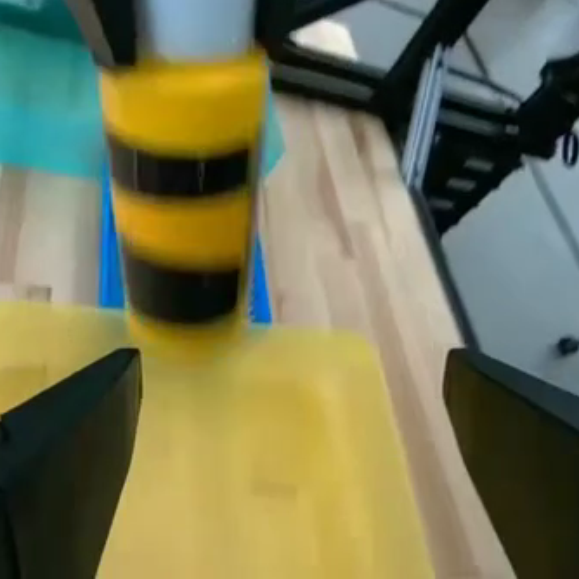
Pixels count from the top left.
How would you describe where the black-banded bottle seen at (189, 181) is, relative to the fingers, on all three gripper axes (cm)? Left by 2.1 cm, up by 3.5 cm and forward by 0.9 cm
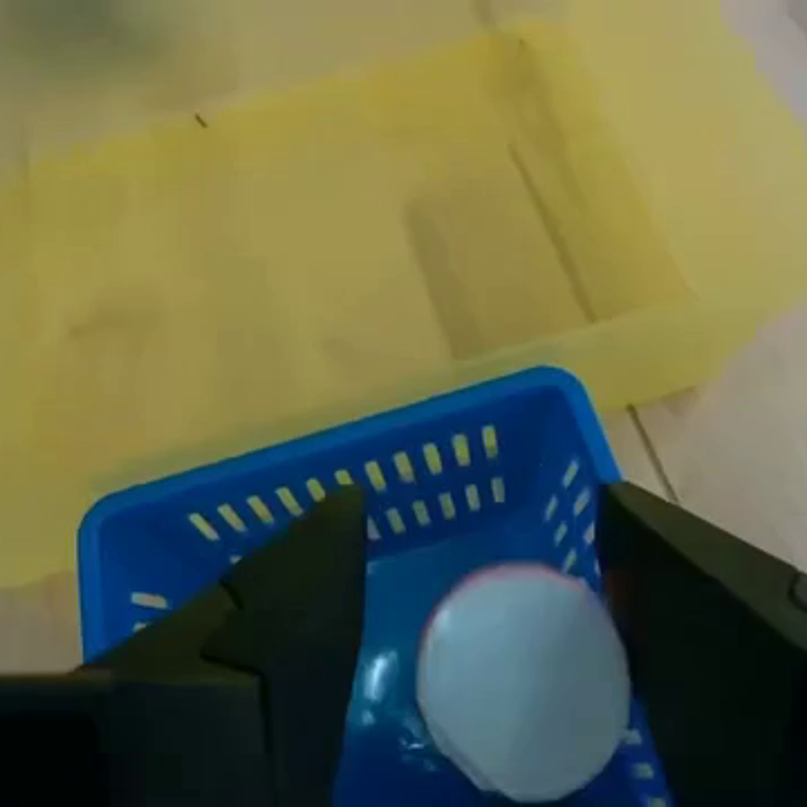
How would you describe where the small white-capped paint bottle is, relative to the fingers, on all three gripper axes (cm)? Right by 0.2 cm, down by 0.9 cm and back by 2.1 cm
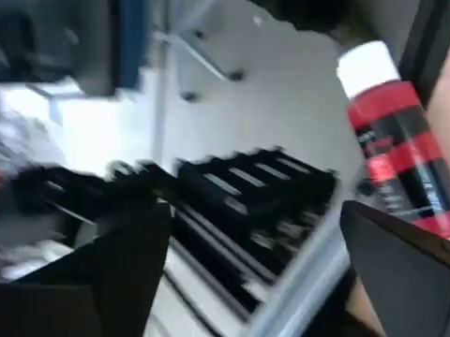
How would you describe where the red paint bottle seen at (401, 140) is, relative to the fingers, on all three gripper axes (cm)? Right by 7.0 cm, up by 1.6 cm and forward by 4.5 cm
